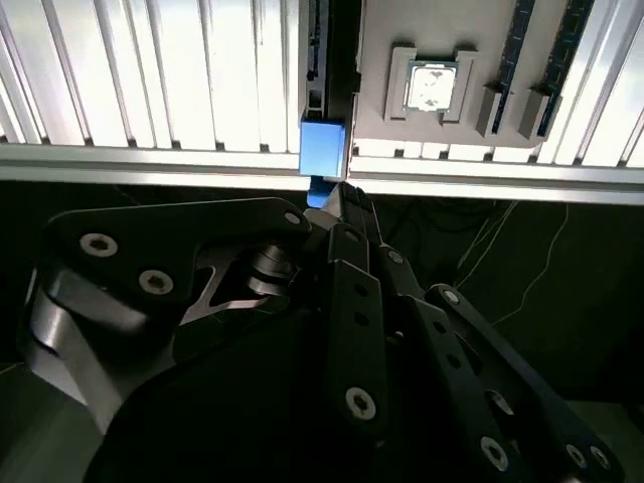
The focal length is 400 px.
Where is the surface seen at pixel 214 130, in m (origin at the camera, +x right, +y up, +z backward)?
(-0.093, 0.096, -0.349)

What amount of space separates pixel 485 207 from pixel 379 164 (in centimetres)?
107.7

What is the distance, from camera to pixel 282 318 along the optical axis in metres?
0.086

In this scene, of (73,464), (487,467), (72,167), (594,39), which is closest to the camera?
(487,467)

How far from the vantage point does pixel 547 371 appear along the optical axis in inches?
69.46

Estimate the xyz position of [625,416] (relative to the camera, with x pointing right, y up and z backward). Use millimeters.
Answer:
(1389, -804, -1796)

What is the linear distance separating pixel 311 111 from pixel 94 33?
0.237m

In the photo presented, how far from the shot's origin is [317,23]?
0.164 meters

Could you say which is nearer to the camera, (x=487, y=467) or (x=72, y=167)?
(x=487, y=467)

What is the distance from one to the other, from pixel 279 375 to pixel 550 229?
1.519 m

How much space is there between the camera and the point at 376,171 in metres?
0.367

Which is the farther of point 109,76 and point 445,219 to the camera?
point 445,219

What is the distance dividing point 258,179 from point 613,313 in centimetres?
174.7

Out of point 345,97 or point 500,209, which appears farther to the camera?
point 500,209

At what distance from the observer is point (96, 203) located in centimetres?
135.2

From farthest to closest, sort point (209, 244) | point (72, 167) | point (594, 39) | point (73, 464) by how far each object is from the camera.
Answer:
point (73, 464), point (72, 167), point (594, 39), point (209, 244)

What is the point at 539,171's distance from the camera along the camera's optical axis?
0.359 meters

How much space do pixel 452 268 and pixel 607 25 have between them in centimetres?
122.0

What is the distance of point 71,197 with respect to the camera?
1.347 meters

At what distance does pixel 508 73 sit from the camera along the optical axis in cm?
29.1

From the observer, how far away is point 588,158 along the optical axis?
0.350 metres

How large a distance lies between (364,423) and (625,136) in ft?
1.292

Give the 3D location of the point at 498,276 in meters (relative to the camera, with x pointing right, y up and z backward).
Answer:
(0.661, -0.136, -1.474)
